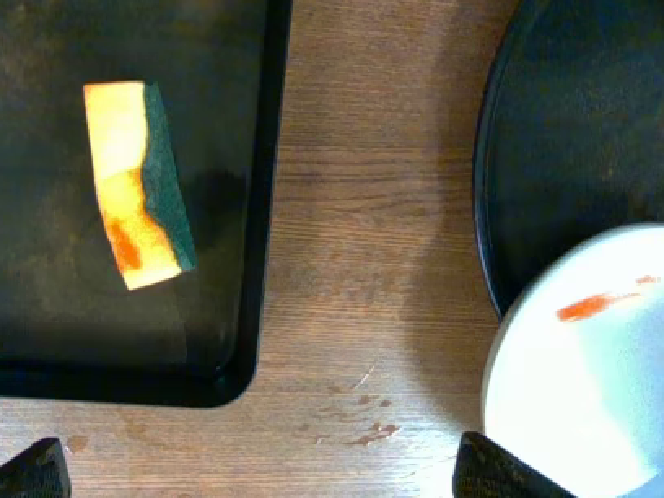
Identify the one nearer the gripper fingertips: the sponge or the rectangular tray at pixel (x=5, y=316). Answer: The sponge
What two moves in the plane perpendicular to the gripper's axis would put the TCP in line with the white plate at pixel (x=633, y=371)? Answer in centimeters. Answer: Right: 22.7 centimeters, then down: 12.2 centimeters
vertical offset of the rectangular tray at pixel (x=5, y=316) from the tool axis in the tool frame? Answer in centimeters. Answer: Down: 7.4 centimeters
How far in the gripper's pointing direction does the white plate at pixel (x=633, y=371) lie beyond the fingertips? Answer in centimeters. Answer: About 19.4 centimeters
